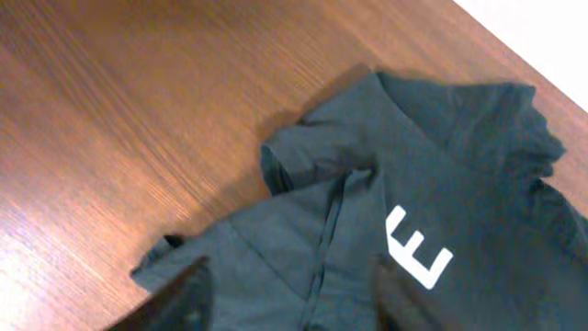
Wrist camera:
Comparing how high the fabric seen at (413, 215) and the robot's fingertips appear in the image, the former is higher.
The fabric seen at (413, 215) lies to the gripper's right.
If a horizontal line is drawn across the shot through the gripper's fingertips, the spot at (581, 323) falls below it.
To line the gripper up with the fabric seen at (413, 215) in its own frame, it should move 0.131 m right and 0.119 m down.
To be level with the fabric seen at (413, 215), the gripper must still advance 0.197 m.
